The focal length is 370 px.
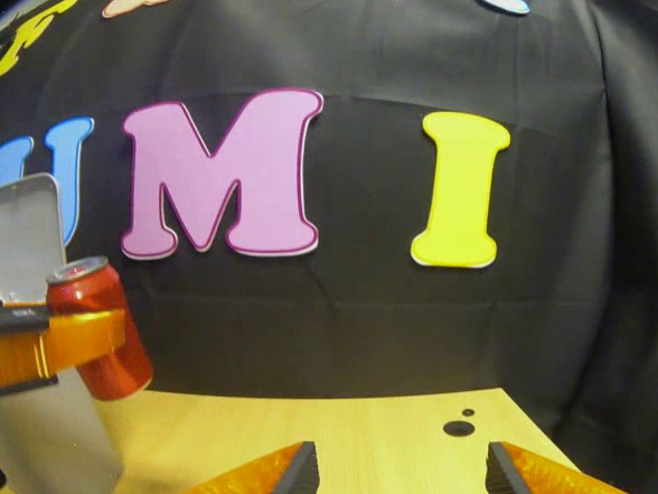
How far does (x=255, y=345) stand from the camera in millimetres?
636

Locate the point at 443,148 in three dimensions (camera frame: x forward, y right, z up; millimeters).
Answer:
(621, 205, 216)

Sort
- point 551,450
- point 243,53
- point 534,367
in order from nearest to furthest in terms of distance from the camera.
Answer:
point 551,450 → point 243,53 → point 534,367

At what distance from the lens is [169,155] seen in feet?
1.930

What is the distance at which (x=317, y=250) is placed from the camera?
0.624 m

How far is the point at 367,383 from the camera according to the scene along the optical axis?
0.658 meters

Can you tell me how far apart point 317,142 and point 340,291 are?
1.000 feet

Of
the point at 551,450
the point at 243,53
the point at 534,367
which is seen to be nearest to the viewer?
the point at 551,450

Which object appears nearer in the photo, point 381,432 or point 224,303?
point 381,432

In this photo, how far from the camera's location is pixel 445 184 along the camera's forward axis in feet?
2.060

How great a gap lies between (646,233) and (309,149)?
77.0cm

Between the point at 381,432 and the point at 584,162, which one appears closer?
the point at 381,432

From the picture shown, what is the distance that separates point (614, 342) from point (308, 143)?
0.857 metres

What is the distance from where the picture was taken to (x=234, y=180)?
0.599 m

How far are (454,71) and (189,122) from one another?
1.700ft

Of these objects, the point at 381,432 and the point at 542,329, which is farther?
the point at 542,329

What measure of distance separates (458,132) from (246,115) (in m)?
0.389

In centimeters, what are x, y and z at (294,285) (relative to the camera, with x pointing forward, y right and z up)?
(62.7, -6.1, -7.5)

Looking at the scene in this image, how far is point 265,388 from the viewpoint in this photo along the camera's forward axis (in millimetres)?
647

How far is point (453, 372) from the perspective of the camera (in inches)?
26.44

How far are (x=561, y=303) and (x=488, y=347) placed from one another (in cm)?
22.0

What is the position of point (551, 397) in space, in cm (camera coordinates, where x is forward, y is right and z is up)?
(70.5, 56.6, -42.6)

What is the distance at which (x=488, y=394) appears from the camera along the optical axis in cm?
65.3
